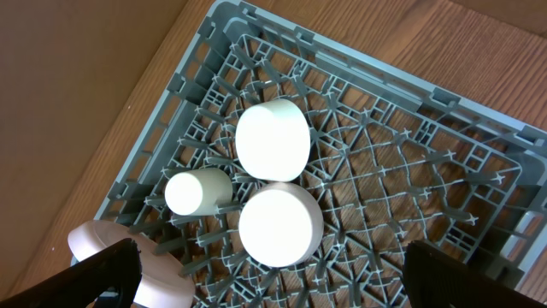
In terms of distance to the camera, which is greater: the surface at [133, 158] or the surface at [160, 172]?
surface at [160, 172]
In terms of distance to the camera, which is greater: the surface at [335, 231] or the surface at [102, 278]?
surface at [335, 231]
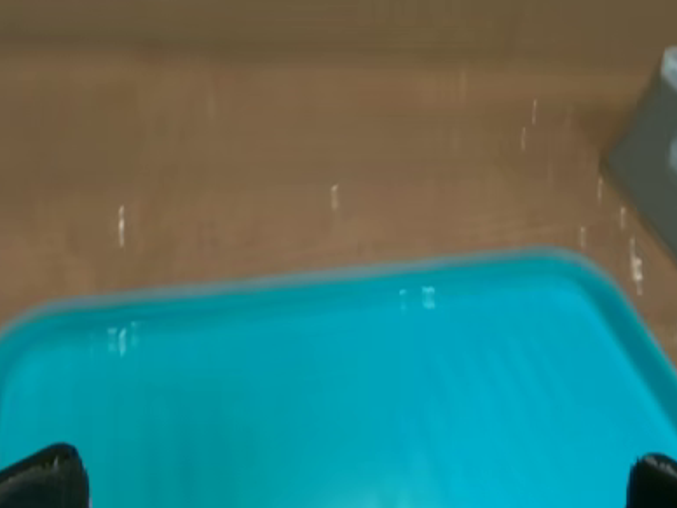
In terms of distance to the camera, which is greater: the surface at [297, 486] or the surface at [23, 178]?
surface at [23, 178]
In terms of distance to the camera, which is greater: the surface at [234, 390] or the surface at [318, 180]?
surface at [318, 180]
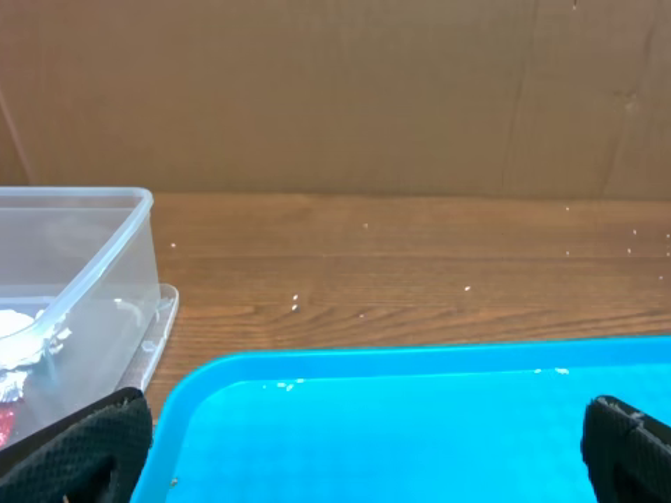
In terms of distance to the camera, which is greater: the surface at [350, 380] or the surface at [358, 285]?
surface at [358, 285]
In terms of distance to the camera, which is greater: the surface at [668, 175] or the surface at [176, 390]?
surface at [668, 175]
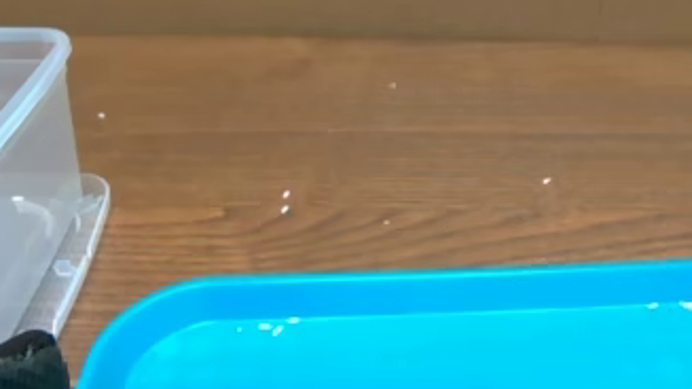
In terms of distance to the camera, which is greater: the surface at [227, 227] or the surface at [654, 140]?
surface at [654, 140]
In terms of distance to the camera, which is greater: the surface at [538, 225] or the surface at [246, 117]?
surface at [246, 117]
